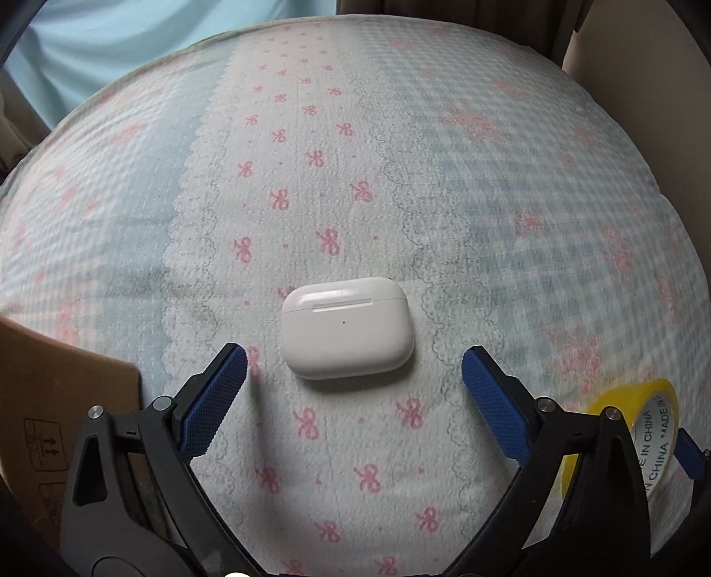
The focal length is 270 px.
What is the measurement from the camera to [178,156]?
174 mm

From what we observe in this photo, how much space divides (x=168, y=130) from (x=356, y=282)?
0.239 meters

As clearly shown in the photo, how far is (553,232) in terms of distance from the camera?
5.72 inches

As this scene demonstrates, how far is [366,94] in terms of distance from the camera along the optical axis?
20.0 centimetres

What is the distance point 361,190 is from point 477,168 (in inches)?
3.26

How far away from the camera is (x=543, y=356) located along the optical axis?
0.384 feet

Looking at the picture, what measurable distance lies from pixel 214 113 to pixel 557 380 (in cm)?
32.7

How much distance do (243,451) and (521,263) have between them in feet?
0.585

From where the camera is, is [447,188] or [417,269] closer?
[417,269]

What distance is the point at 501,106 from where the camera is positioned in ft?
0.669

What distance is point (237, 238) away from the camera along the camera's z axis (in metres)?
0.143

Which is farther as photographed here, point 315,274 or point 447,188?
point 447,188

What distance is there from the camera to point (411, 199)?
152 mm

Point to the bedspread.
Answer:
(401, 177)

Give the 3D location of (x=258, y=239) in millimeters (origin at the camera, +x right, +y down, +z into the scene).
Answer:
(-53, -17, 142)

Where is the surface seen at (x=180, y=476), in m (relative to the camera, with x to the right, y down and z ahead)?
(-0.039, 0.046, 0.038)

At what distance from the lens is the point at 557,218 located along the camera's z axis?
0.493 feet

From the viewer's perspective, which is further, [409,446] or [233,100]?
[233,100]
